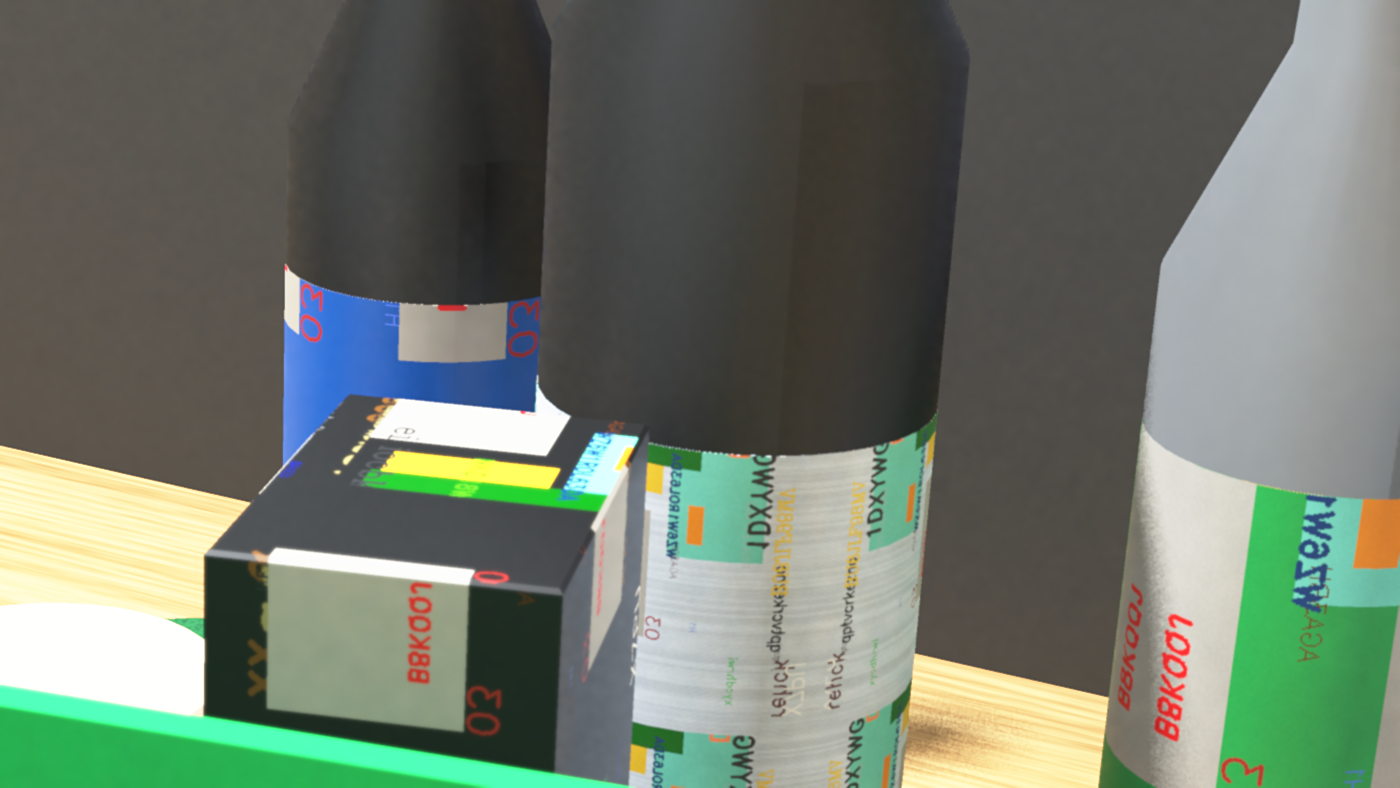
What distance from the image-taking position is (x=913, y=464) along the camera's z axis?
21.61 inches

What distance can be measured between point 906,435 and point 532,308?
5.33 inches

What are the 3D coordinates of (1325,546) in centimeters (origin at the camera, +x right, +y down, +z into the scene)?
(13.1, 3.2, 54.2)

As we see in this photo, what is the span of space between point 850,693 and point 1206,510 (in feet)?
0.281

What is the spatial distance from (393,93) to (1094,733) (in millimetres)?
300

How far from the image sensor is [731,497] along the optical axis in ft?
1.735

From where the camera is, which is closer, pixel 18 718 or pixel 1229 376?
pixel 18 718

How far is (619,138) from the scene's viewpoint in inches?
20.31

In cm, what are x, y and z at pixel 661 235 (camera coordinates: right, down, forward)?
(-0.8, -3.2, 51.6)

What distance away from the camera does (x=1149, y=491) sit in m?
0.569

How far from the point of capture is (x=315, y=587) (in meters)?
0.419

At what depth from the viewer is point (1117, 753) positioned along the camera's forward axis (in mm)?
589

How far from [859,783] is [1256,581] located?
0.096 meters

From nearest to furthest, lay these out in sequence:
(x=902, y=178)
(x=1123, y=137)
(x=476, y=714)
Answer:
(x=476, y=714) → (x=902, y=178) → (x=1123, y=137)

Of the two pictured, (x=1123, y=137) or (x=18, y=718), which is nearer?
(x=18, y=718)

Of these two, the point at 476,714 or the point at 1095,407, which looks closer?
the point at 476,714

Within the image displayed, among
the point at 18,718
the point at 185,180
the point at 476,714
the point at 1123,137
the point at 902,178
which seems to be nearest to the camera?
the point at 18,718

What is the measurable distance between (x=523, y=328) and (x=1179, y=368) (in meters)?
0.172

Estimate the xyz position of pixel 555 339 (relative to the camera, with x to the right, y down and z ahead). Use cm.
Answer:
(-3.0, -1.1, 54.5)

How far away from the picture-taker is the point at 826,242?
1.688 ft

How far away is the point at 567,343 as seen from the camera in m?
0.540

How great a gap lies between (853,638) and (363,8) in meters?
0.203

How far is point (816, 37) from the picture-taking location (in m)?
0.505
